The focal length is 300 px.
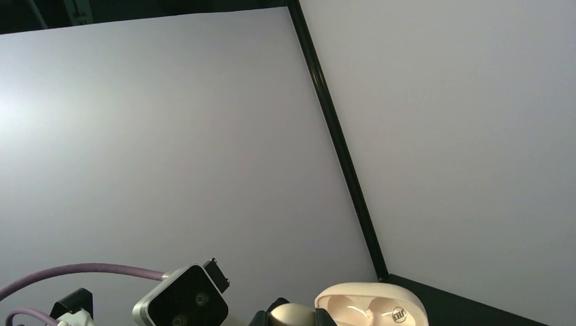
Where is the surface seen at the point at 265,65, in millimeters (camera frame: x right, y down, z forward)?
(-58, -293, 874)

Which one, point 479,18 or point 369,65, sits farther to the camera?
point 369,65

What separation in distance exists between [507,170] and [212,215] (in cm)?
66.2

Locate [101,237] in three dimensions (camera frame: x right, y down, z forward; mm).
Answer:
(-408, 163, 649)

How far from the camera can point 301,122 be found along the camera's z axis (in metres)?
0.916

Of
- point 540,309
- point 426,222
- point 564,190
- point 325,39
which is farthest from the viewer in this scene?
point 325,39

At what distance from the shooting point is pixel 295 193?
2.895 ft

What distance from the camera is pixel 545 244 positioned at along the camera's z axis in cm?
55.5

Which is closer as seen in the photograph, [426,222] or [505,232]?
[505,232]

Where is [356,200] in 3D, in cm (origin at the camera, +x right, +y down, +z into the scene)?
(23.5, 12.1, 96.9)

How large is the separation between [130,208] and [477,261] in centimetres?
82.5

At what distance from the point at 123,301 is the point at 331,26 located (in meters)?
0.874

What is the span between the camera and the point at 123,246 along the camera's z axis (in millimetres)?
667

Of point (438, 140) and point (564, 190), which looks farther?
point (438, 140)

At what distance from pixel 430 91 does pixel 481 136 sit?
0.142 metres

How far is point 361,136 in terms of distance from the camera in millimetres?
877

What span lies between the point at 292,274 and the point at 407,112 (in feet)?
1.779

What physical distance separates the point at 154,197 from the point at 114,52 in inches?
14.09

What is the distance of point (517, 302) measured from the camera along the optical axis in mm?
639

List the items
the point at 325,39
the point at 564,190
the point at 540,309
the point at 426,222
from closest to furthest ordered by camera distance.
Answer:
the point at 564,190
the point at 540,309
the point at 426,222
the point at 325,39

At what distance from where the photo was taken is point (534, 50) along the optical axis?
475 millimetres

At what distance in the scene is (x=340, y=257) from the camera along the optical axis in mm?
938

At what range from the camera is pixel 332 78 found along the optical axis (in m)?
0.905
